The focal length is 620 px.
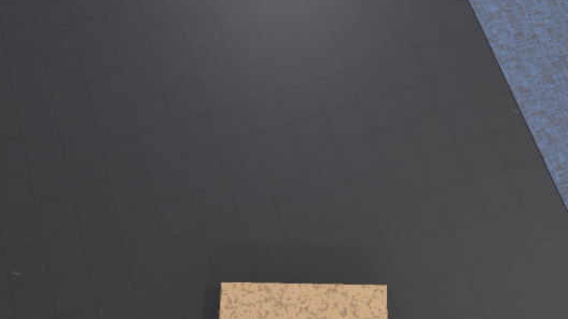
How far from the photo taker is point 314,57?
44.4cm

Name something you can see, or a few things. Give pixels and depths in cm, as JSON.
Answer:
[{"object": "box", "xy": [302, 313], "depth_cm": 36.8}]

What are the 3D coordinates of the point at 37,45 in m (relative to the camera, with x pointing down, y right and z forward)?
(-0.083, -0.181, 0.461)

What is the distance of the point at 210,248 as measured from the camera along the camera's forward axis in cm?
40.9

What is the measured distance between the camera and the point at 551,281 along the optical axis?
38.9 centimetres

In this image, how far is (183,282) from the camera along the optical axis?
40.4cm

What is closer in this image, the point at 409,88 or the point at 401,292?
the point at 401,292

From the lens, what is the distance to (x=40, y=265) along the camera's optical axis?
41.3 centimetres

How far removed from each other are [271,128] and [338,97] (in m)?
0.052

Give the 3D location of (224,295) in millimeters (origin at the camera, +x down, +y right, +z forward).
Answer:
(81, -35, 374)

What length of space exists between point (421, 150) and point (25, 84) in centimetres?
28.5

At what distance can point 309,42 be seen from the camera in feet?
1.470

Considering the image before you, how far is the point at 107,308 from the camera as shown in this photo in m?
0.403

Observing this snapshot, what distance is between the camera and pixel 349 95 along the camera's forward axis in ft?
1.425

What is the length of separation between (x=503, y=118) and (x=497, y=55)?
932mm

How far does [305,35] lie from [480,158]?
151 millimetres
